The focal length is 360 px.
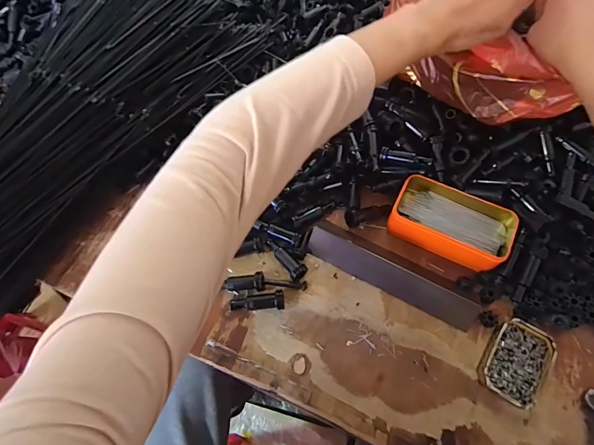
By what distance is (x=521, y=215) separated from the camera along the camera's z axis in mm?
450

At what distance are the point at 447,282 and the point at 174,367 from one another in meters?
0.368

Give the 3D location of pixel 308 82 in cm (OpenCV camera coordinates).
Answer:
(0.9, -11.0, 28.6)

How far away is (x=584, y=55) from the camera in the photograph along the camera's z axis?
313 mm

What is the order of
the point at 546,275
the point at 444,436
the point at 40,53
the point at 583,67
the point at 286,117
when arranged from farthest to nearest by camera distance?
the point at 40,53, the point at 546,275, the point at 444,436, the point at 583,67, the point at 286,117

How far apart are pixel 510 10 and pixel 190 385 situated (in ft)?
1.840

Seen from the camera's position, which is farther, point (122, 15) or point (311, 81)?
point (122, 15)

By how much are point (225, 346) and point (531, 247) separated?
38.8 centimetres

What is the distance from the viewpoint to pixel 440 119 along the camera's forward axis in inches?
19.44

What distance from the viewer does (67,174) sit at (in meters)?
0.459

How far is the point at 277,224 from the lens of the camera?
0.493 metres

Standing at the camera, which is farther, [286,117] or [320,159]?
[320,159]

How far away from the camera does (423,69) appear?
1.504 ft

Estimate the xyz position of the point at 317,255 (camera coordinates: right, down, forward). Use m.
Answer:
(0.028, 0.044, 0.482)

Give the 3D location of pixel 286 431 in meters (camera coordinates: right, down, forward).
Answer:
(-0.028, 0.586, 1.022)

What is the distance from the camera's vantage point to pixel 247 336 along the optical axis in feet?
1.449

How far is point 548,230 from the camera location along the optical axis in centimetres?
45.9

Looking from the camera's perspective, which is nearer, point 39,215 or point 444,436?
point 444,436

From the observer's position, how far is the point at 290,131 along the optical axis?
279 mm

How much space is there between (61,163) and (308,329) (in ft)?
1.215

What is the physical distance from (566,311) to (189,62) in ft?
1.922

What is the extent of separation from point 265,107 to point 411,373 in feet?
1.114

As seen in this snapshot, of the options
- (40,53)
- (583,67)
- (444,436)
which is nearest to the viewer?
(583,67)
